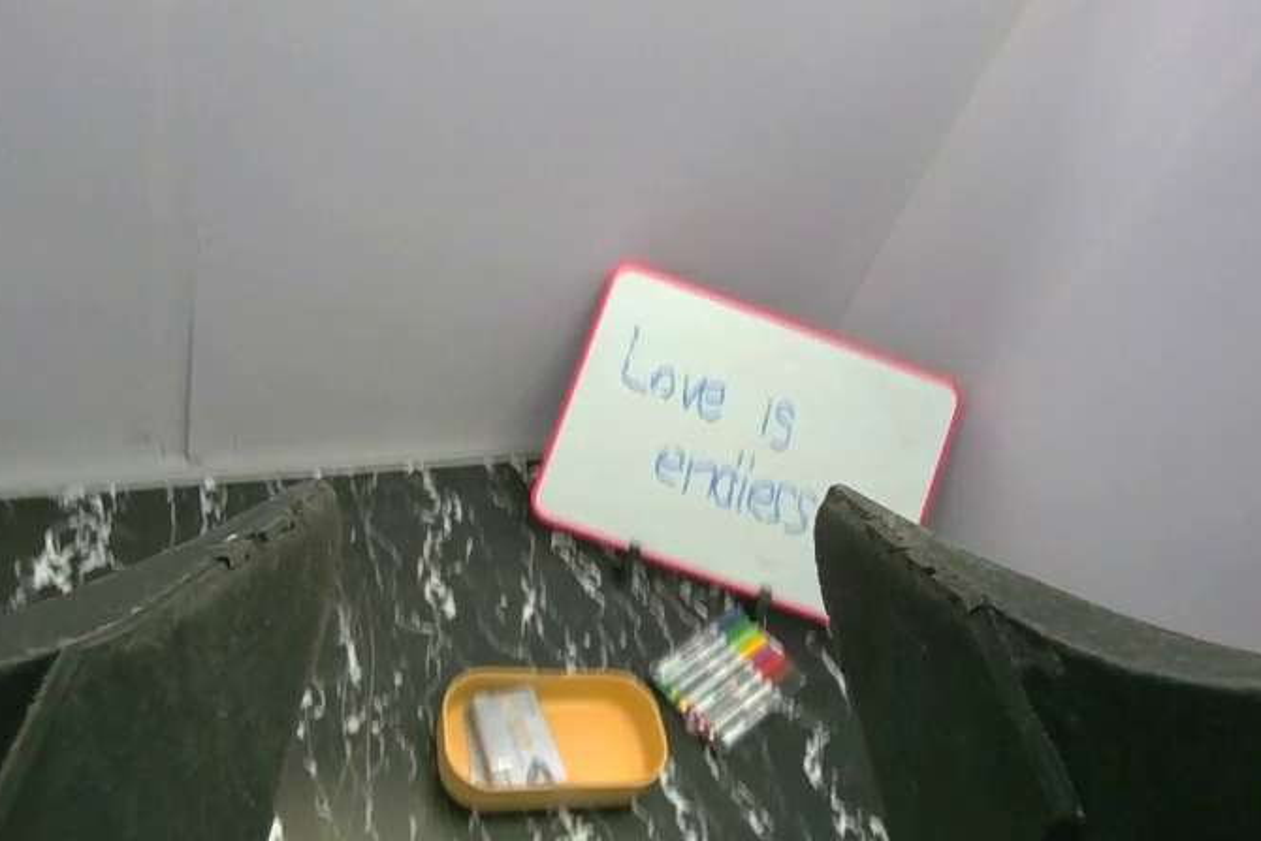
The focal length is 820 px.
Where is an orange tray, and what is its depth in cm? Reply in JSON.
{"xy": [601, 708], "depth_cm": 73.2}
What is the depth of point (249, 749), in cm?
10.9
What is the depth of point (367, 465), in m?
0.889
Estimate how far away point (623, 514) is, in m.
0.885
